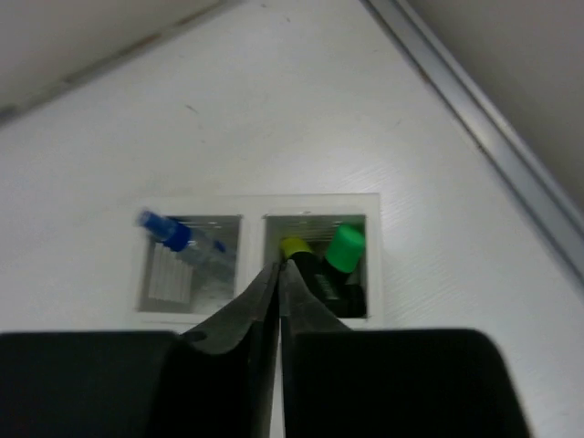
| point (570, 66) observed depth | 31.9 cm |
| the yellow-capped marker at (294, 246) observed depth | 28.4 cm |
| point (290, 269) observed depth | 12.8 cm |
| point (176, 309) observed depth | 31.7 cm |
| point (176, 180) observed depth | 42.9 cm |
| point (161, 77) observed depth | 47.5 cm |
